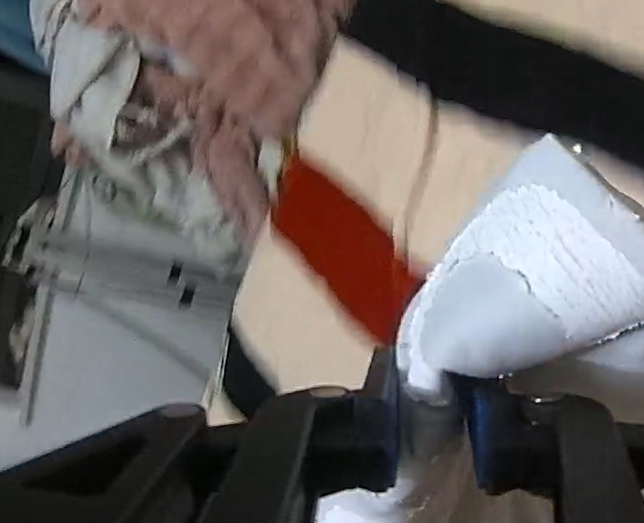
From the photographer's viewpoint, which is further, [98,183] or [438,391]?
[98,183]

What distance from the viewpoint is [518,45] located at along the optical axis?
1.446ft

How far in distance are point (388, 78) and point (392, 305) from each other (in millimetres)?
201

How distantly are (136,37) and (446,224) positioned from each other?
33.32 inches

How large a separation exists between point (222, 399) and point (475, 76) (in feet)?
1.498

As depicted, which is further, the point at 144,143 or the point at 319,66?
the point at 144,143

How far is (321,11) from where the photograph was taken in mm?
1078

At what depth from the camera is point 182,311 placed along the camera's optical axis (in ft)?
5.436

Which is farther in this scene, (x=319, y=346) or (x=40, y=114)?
(x=40, y=114)

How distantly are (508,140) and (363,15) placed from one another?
25.3cm

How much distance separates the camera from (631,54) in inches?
13.53

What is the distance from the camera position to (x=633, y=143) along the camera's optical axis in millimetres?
336

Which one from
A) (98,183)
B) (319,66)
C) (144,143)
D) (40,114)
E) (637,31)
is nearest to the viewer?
(637,31)

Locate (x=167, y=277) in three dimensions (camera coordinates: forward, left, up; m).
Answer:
(1.579, 0.367, -0.041)

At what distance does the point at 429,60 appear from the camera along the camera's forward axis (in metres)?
0.526

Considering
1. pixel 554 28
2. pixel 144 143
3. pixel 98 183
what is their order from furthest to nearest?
pixel 98 183
pixel 144 143
pixel 554 28

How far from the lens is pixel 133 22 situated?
108.2 centimetres

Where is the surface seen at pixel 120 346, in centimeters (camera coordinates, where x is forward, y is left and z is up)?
(184.6, 57.2, -24.3)

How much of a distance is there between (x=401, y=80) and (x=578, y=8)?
0.189 meters

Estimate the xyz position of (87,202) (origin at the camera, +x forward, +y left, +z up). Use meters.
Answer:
(1.645, 0.599, 0.139)

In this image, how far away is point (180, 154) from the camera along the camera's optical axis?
127.0 centimetres

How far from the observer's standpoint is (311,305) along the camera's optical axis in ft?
2.025

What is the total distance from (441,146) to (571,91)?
0.132m
